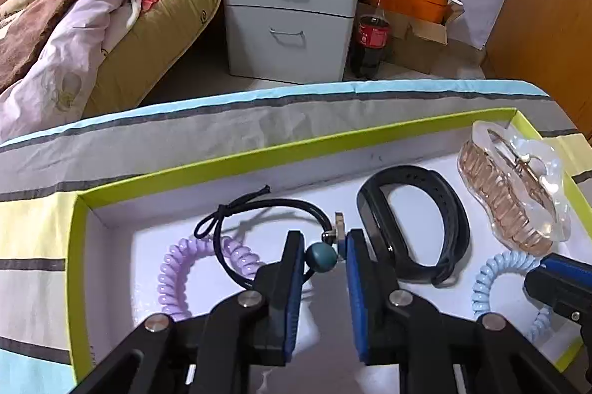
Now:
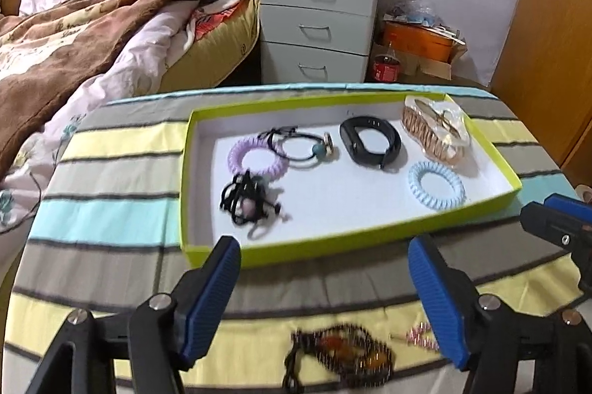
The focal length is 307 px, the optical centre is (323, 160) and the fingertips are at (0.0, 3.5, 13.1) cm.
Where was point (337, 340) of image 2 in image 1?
out of view
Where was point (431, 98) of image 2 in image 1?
[501, 123]
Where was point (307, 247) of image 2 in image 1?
out of view
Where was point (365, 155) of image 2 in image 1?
[411, 268]
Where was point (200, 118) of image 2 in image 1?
[96, 204]
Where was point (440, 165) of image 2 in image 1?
[522, 256]
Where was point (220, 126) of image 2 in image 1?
[138, 210]
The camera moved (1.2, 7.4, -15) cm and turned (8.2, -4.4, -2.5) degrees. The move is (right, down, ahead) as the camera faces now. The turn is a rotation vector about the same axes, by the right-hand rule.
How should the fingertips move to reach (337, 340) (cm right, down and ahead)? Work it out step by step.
In image 1: out of view, so can't triangulate
Depth ~ 16.0 cm
Right of the camera ~ 0.9 cm
Down from the camera ~ 10.7 cm
Offset = (right, down, depth) - fingertips = (0.9, 10.7, 16.0) - (0.0, 3.5, 13.1) = (0.9, 7.2, 2.9) cm
Would the fingertips close on that exact spot? no
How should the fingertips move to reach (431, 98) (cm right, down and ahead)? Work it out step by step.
In image 1: (501, 123)
Lens distortion: large, but it has little effect on this depth
Without the rotation = (501, 123) rotated by (-8.2, 4.4, 2.5) degrees = (534, 175)
Shift in x = 534 - 431 = 103 px
Pixels from centre = 534 - 323 = 211 px
Depth = (focal length * move right - pixels from centre * move ahead) / shift = (307 * 1.2 - 211 * (-15)) / 103 = (368.4 - (-3165)) / 103 = 3533.4 / 103 = 34.3 cm
Right of the camera ~ 12.8 cm
Down from the camera ~ -7.3 cm
Offset = (right, down, depth) - fingertips = (12.8, -7.3, 34.3) - (0.0, 3.5, 13.1) = (12.8, -10.8, 21.2) cm
Would the fingertips close on that exact spot? no
